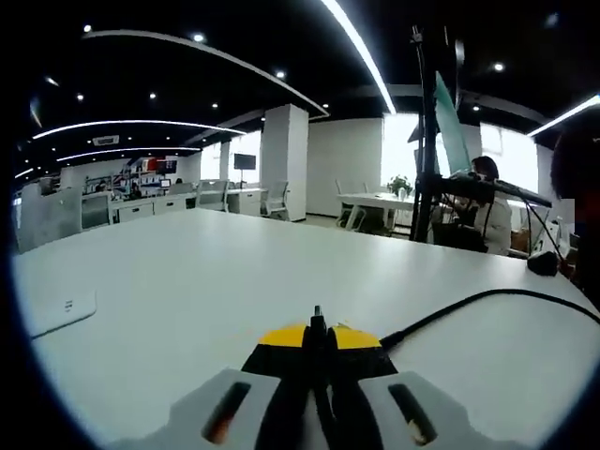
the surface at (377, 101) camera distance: 3502 mm.
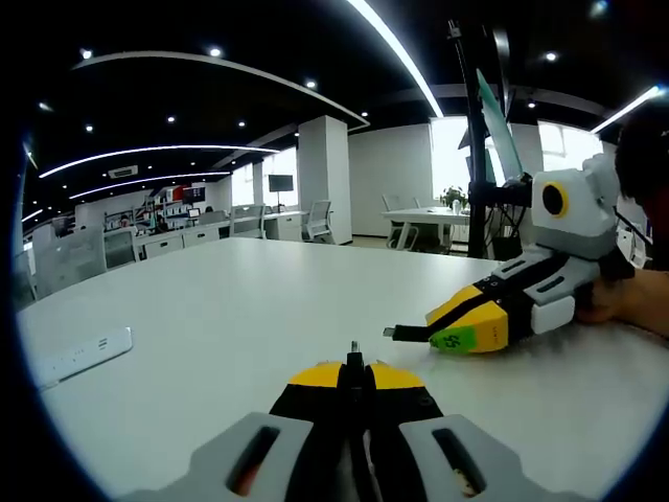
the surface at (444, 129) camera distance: 3720 mm.
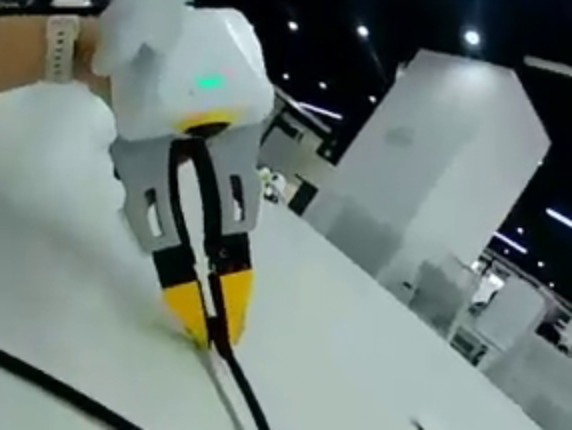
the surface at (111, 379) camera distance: 164 mm.
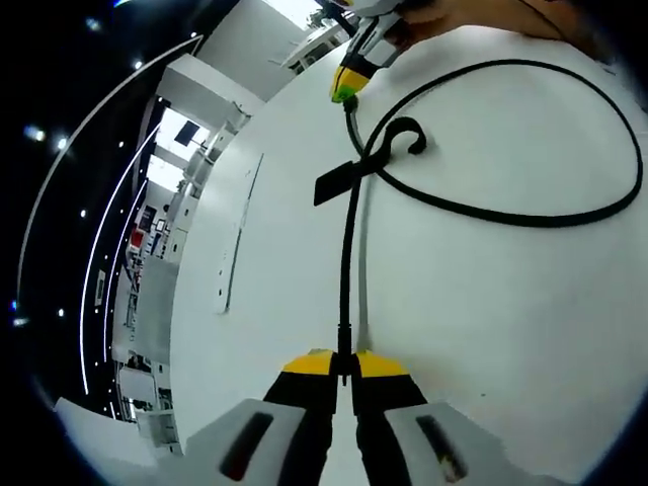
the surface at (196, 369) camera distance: 292 mm.
